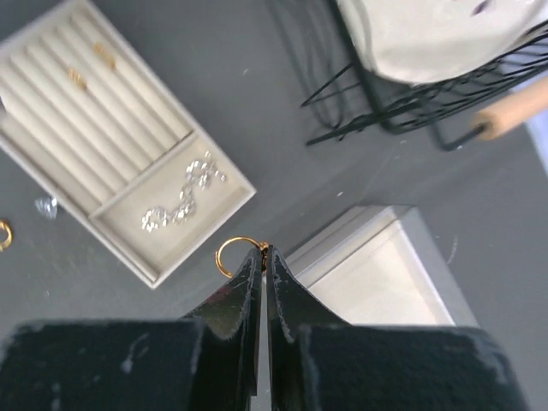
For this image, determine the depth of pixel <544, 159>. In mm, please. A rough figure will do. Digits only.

481

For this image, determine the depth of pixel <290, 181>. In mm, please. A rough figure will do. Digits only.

369

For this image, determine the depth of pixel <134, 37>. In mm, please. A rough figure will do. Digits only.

319

